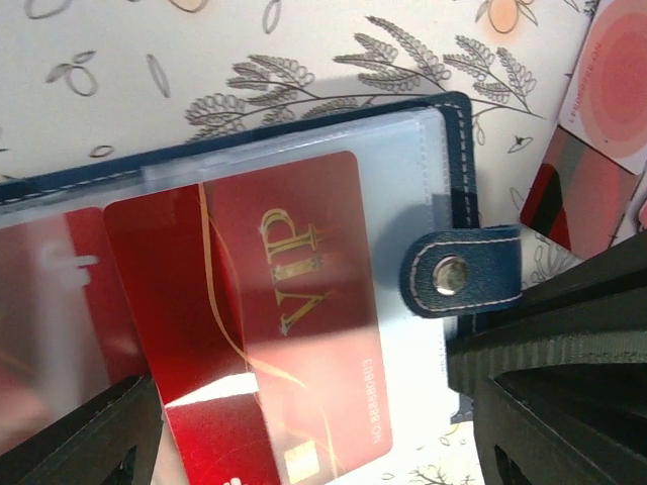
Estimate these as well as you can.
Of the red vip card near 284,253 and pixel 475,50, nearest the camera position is the red vip card near 284,253.
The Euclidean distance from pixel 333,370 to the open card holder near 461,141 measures 3 inches.
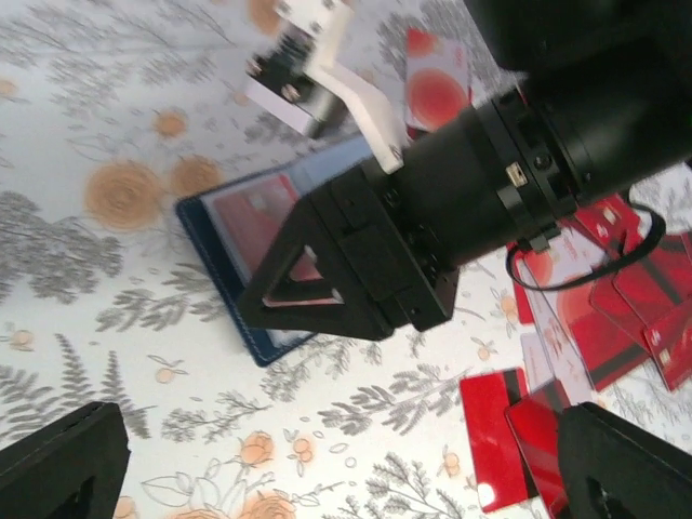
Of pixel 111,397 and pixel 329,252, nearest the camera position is pixel 329,252.
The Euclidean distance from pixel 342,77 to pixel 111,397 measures 8 inches.
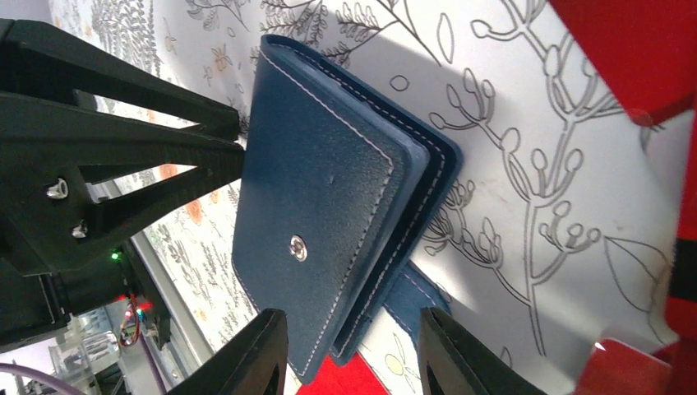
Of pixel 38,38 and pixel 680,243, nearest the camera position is pixel 680,243.
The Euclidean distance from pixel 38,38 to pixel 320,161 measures 5 inches.
